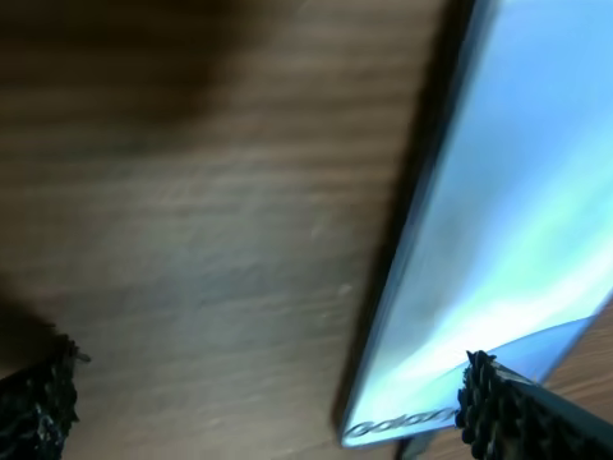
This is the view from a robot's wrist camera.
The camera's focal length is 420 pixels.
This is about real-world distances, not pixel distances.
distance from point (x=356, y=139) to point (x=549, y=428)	59 millimeters
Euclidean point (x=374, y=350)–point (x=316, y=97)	71 millimeters
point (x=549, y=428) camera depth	72 millimeters
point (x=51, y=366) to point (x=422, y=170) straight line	88 millimeters
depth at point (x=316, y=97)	71 millimeters
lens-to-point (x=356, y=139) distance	79 millimeters
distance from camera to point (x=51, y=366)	84 millimeters
